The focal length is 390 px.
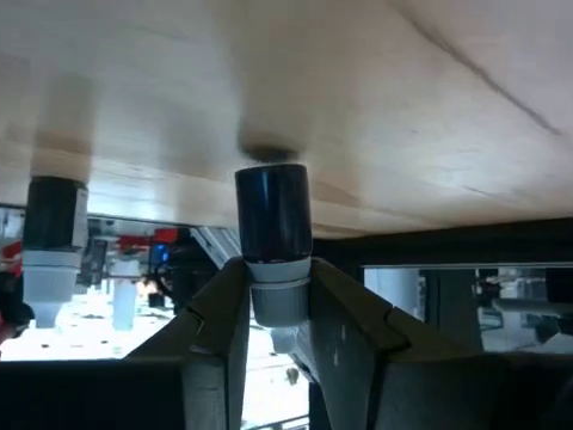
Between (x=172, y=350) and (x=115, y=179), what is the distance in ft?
0.276

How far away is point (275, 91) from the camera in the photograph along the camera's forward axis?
0.066 meters

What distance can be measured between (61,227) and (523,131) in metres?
0.128

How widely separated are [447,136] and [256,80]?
0.049 m

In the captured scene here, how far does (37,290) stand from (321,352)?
89mm

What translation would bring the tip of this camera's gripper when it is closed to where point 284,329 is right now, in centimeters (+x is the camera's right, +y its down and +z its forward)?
(0.0, 1.1, -0.8)

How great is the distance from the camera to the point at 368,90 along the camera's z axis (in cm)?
6.6

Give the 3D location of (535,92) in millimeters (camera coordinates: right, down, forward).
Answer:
(41, -20, 68)

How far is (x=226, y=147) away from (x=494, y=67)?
0.188 ft

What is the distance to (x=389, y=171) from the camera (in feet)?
0.379

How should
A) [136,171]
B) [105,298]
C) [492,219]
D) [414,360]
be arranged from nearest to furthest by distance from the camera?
[414,360] → [136,171] → [492,219] → [105,298]

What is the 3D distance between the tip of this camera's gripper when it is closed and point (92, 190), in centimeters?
8.5

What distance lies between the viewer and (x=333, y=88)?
6.5cm

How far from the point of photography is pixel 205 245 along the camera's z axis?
246 mm

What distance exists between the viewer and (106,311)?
12.148ft

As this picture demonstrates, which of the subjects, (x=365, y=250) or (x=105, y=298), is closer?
(x=365, y=250)

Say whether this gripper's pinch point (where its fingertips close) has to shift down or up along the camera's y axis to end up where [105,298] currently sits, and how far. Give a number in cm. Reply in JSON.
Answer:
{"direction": "down", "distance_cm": 81.1}

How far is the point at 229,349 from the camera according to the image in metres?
0.061

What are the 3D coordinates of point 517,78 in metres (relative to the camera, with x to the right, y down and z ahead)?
(0.035, -0.021, 0.063)

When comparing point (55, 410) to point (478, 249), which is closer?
point (55, 410)

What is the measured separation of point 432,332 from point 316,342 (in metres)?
0.035

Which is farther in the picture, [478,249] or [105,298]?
[105,298]

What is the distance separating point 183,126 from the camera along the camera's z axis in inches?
3.16

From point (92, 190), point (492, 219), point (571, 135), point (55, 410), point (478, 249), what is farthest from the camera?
point (478, 249)

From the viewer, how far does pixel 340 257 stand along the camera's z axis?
298mm

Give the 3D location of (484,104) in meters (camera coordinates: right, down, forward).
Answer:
(0.035, -0.020, 0.072)

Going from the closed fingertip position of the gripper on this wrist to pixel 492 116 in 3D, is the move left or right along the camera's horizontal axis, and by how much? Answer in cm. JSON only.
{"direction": "right", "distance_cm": 4.0}
